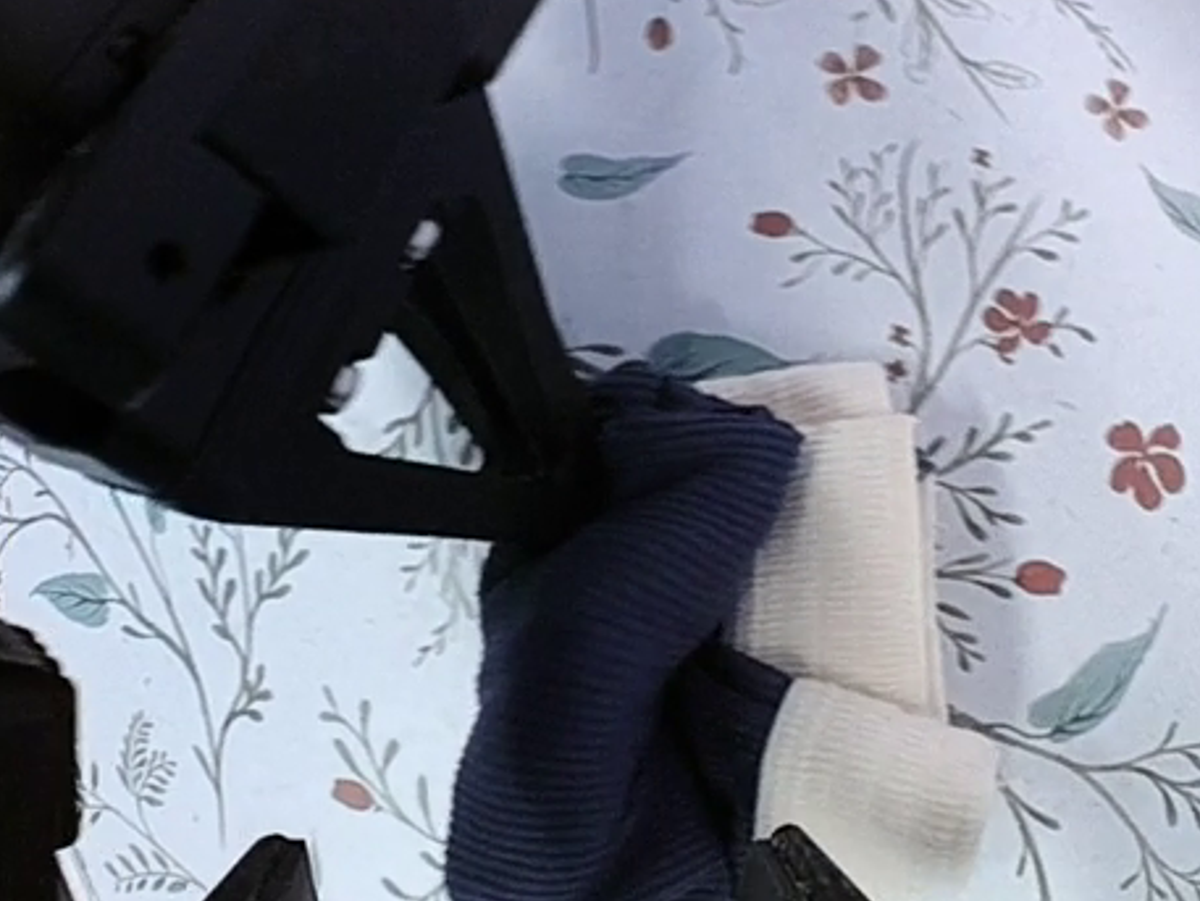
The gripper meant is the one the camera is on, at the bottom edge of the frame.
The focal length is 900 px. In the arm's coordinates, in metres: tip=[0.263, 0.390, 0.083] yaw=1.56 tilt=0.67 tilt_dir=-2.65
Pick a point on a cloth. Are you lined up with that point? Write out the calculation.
Cloth: pixel (597, 836)
Going straight down, the gripper lands at: (600, 803)
Error right in the picture: about -0.001 m
Error up in the picture: about -0.006 m
Picture right, in the arm's axes = (cos(yaw), sin(yaw)) = (cos(1.56), sin(1.56)) = (0.011, 1.000)
Picture up, in the arm's axes = (-sin(yaw), cos(yaw)) = (-1.000, 0.011)
Move = error right * picture right + error up * picture up = -0.001 * (0.011, 1.000) + (-0.006) * (-1.000, 0.011) = (0.006, -0.001) m
Goal = tip + move = (0.263, 0.390) + (0.006, -0.001) = (0.269, 0.389) m
Distance to move = sqrt(0.006^2 + (-0.001)^2) = 0.006 m
Lined up (within 0.02 m)? 0.006 < 0.02, so yes
